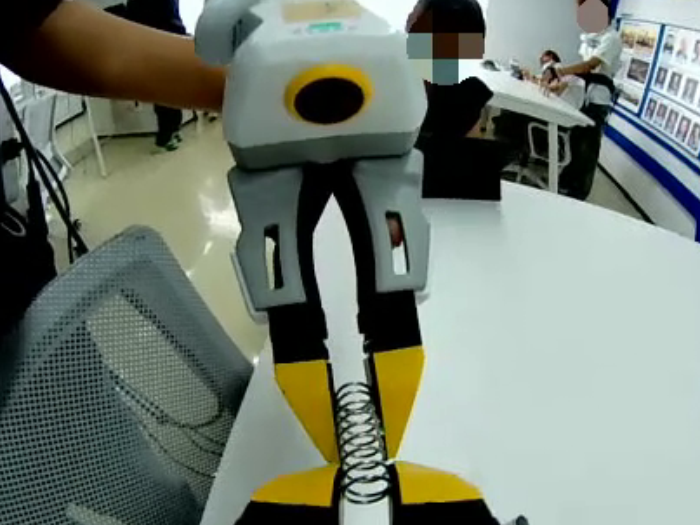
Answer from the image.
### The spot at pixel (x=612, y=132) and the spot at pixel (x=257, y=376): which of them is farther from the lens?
spot at pixel (x=612, y=132)

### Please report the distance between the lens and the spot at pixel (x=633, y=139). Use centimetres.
271.4

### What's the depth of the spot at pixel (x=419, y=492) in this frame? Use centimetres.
8.2

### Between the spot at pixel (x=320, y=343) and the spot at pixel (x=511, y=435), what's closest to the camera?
spot at pixel (x=320, y=343)

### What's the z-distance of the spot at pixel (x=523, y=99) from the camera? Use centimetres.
176.6

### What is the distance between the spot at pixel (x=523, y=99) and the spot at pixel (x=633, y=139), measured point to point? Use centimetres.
209.2

